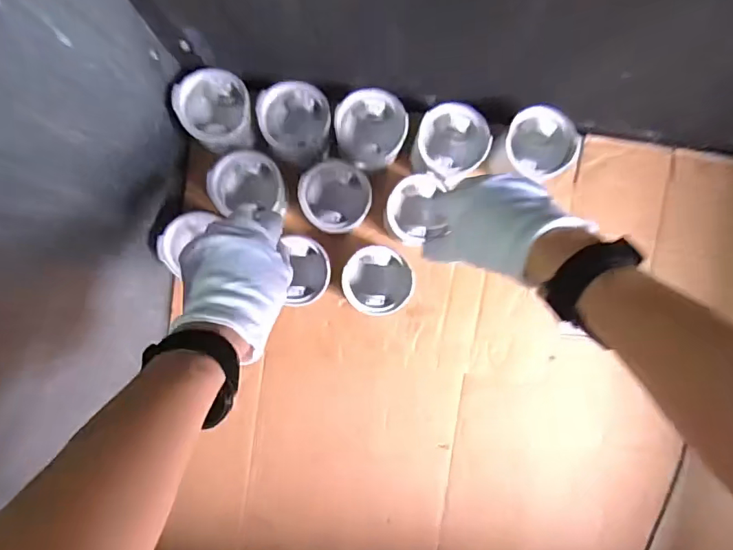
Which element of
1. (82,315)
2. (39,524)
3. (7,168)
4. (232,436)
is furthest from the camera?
(232,436)

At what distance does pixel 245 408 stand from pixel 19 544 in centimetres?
47.0

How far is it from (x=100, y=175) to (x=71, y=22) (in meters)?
0.134

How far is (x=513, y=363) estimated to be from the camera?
27.07 inches

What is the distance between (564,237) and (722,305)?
1.680 feet

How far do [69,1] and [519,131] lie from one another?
50.0 centimetres

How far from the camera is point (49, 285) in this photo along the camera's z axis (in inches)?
16.55

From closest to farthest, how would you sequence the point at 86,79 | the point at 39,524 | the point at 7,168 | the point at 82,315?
the point at 39,524 → the point at 7,168 → the point at 86,79 → the point at 82,315

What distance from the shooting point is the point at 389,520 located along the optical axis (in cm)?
69.6

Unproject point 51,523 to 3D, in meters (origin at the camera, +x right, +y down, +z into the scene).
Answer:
(-0.135, 0.106, 0.208)

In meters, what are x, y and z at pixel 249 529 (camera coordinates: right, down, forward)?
(-0.162, 0.351, 0.671)

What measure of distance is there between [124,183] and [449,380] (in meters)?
0.475

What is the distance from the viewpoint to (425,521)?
0.693 meters

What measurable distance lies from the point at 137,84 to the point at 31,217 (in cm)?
19.3

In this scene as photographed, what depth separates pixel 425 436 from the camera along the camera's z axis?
2.272ft

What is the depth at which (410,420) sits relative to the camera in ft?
2.277

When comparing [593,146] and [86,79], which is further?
[593,146]

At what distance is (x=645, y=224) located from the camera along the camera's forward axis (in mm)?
674

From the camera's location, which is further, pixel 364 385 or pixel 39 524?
pixel 364 385

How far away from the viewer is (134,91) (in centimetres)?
49.7

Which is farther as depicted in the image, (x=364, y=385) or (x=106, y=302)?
(x=364, y=385)

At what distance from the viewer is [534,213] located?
1.174 feet

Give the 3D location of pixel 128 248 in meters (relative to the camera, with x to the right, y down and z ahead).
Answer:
(-0.264, -0.029, 0.541)
